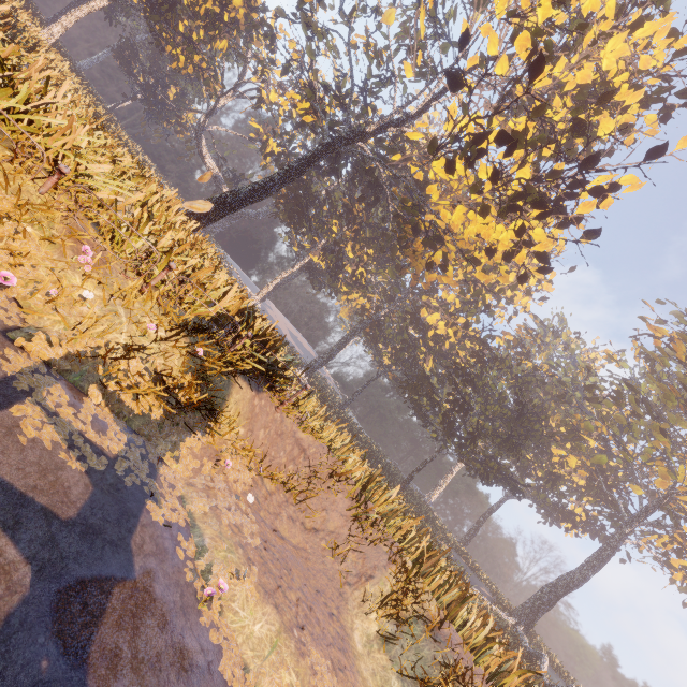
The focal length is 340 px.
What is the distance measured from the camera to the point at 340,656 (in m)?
5.54

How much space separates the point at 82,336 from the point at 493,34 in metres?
18.1

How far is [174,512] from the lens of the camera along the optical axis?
4.68m

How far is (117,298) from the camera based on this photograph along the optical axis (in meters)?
5.80

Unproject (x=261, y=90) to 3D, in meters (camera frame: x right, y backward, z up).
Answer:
(-9.28, -38.81, 28.56)

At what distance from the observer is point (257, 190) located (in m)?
17.8

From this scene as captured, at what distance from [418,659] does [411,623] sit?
3.29ft

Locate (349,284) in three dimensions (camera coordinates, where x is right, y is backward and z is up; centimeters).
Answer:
(71, -4122, 702)

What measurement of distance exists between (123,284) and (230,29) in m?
45.2

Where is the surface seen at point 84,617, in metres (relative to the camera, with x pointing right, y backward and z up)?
(-2.04, -2.70, -2.16)

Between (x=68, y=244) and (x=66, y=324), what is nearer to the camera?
(x=66, y=324)

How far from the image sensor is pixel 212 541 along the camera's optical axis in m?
4.76

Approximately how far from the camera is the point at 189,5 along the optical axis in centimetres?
3006

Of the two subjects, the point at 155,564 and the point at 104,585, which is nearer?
the point at 104,585

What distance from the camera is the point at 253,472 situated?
7.31 meters

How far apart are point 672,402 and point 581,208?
1875 centimetres

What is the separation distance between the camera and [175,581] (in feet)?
12.6

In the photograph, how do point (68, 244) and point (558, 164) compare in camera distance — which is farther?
point (558, 164)

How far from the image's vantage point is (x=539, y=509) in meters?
48.5

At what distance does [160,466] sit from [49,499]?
2.02m

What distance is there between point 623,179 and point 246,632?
19867 millimetres

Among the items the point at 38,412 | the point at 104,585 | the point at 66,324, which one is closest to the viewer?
the point at 104,585

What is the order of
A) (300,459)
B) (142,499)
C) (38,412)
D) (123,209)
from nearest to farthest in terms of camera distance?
(38,412) < (142,499) < (123,209) < (300,459)
